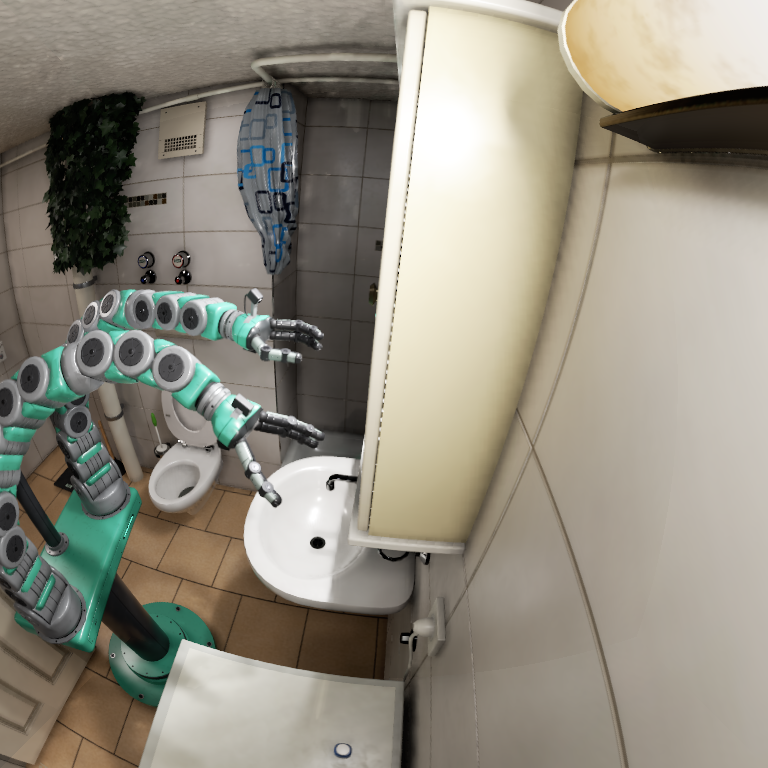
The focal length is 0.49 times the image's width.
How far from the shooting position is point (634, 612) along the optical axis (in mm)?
137

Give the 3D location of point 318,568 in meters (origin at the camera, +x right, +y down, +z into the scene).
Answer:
(-0.195, 0.550, 1.012)

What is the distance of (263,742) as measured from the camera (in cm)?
47.2

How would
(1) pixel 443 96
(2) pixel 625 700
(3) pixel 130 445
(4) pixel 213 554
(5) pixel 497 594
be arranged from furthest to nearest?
1. (3) pixel 130 445
2. (4) pixel 213 554
3. (5) pixel 497 594
4. (1) pixel 443 96
5. (2) pixel 625 700

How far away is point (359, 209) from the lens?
169.1cm

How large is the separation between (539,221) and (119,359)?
587mm

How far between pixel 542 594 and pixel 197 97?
180.6 centimetres

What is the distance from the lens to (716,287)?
116 mm

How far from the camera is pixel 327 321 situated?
6.534 feet

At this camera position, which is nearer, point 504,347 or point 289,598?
point 504,347

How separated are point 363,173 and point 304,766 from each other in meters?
2.10

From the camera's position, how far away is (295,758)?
0.45 metres

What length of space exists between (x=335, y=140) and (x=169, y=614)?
7.809ft

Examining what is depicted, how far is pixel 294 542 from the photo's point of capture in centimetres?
108.9

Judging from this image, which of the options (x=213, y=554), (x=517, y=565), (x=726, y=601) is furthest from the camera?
(x=213, y=554)

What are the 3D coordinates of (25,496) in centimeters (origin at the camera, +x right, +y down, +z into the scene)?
(-91.2, 28.6, 60.8)

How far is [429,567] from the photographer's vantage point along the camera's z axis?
74.4 centimetres

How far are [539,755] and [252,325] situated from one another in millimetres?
710

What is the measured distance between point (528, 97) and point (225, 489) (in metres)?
2.38

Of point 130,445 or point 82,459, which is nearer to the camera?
point 82,459

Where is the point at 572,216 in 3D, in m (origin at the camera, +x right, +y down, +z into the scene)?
(0.159, -0.142, 0.267)

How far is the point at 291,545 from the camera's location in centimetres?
107.4

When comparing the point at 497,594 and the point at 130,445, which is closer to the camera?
the point at 497,594
